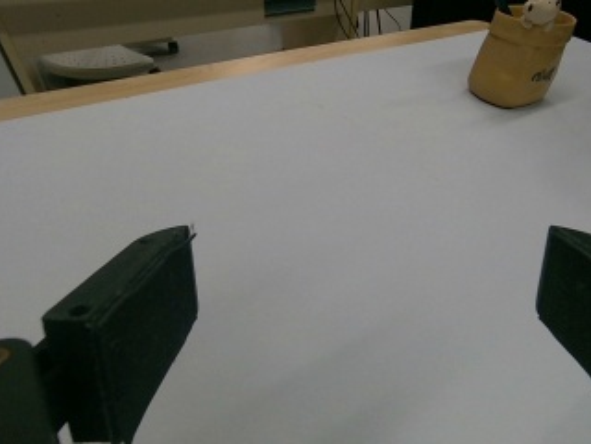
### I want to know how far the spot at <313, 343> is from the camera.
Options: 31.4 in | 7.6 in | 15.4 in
7.6 in

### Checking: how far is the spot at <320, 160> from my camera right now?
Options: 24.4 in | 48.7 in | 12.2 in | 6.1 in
12.2 in

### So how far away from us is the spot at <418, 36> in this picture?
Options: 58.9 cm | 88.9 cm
58.9 cm

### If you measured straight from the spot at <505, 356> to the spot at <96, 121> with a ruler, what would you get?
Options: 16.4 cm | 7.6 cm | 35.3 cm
35.3 cm

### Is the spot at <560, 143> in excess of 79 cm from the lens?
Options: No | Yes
No

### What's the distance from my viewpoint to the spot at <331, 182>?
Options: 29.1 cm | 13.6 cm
29.1 cm

